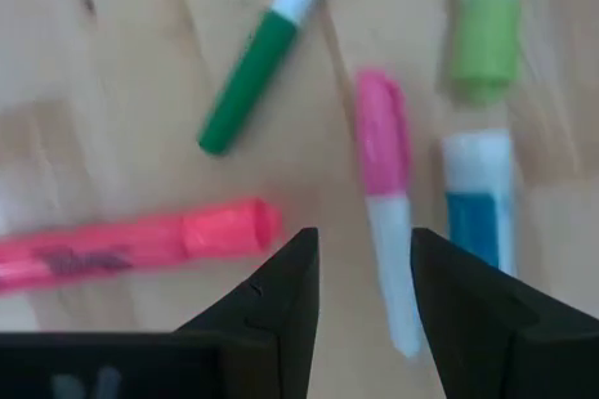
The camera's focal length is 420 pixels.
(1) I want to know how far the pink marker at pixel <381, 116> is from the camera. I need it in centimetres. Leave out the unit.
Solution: 11.9
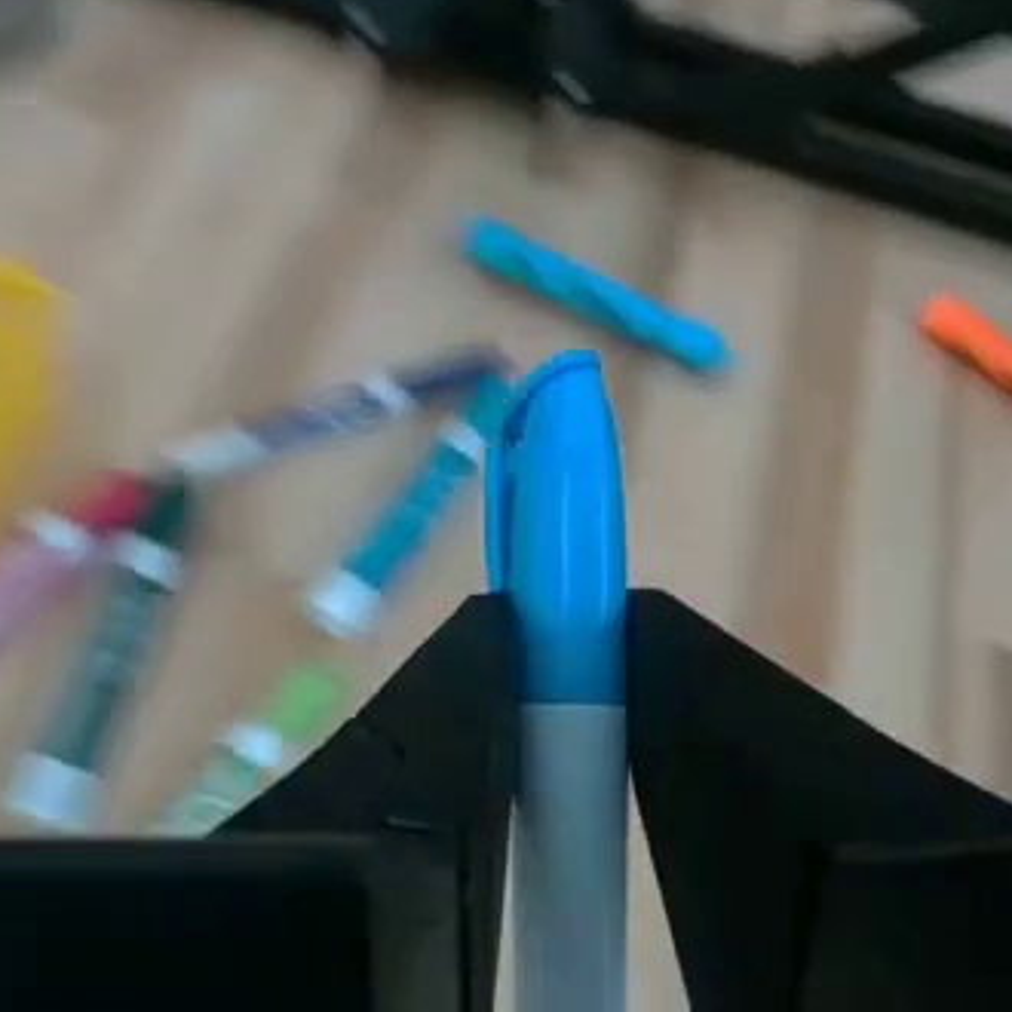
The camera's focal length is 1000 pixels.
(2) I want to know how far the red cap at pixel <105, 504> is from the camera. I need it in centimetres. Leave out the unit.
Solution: 33.9
